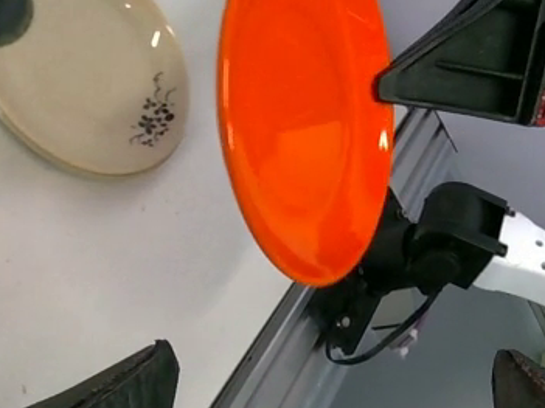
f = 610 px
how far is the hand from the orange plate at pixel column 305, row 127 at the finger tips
151 millimetres, roughly.

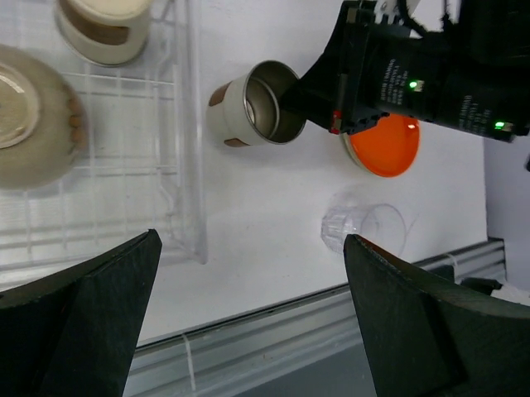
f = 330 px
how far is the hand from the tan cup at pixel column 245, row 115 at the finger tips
183 millimetres, roughly.

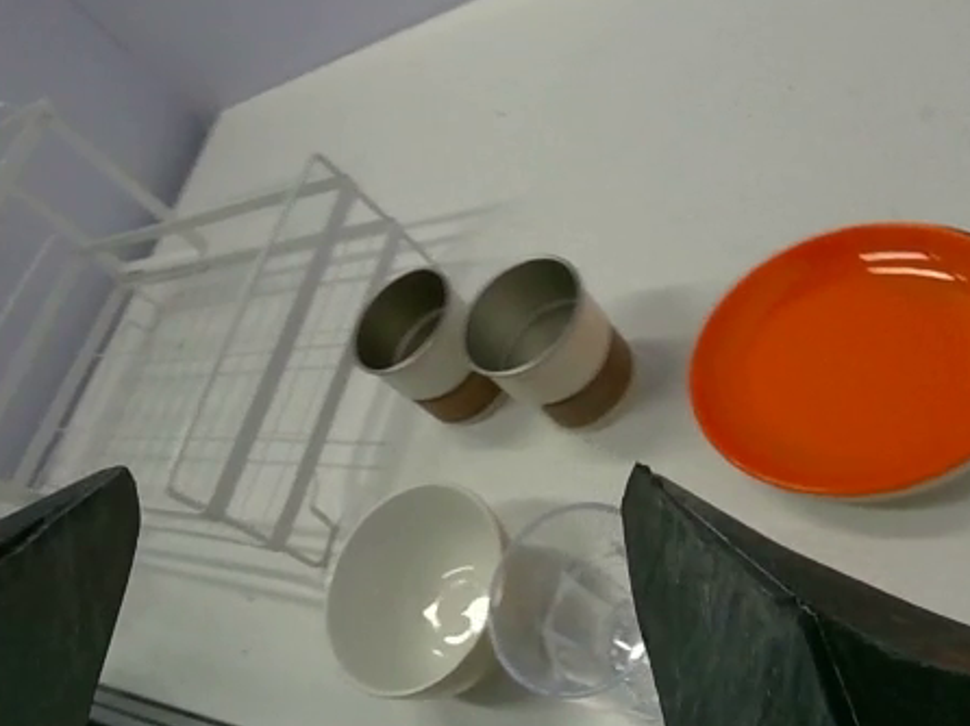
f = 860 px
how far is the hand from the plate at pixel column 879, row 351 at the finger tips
348 millimetres, roughly.

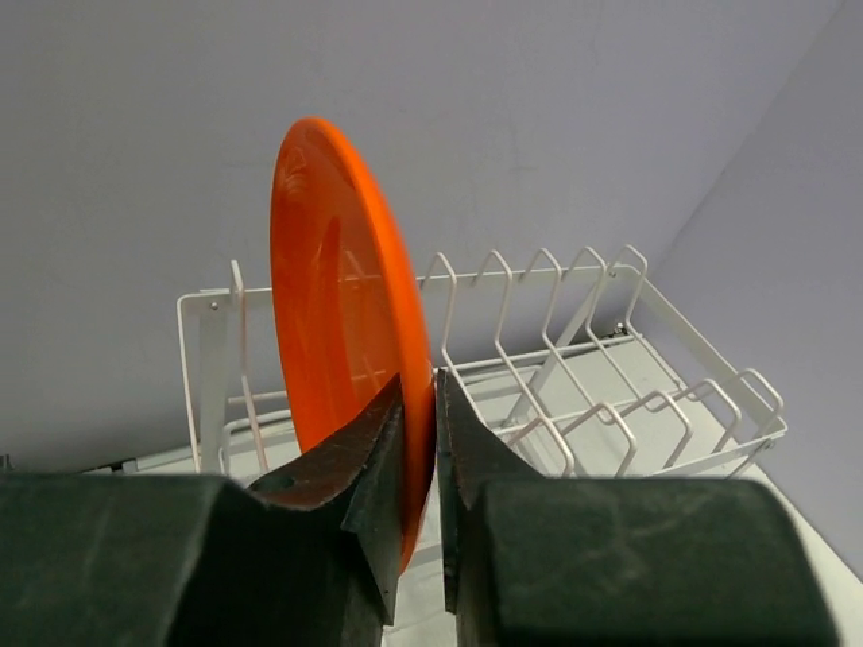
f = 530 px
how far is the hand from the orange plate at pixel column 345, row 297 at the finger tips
85 millimetres, roughly.

